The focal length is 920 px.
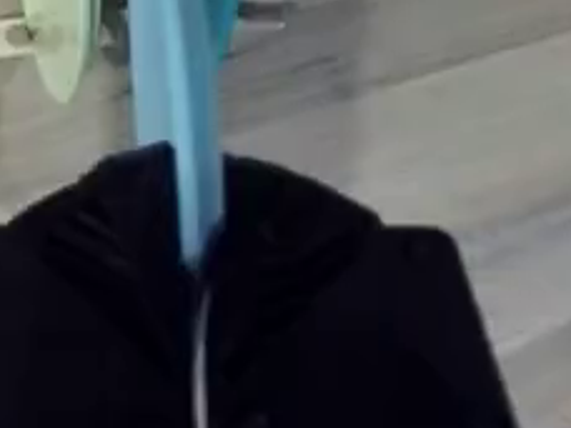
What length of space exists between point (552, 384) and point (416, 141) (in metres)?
0.145

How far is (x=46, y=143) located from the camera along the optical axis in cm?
39.4

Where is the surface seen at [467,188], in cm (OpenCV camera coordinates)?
(8.6, -1.3, 45.2)

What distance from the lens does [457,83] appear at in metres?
0.440

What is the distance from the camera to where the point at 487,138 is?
1.475ft

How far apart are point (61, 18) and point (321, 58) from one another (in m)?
0.145

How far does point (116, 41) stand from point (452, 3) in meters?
0.158

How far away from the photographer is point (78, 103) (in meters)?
0.394

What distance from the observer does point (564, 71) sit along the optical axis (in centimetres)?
45.3

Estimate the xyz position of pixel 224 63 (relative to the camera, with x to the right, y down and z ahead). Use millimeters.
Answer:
(-28, -68, 408)

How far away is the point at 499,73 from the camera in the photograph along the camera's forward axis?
445 millimetres

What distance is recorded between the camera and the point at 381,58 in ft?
1.402

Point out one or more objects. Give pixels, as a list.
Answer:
- blue plate (166, 46)

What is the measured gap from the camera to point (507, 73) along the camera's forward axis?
44.5 cm
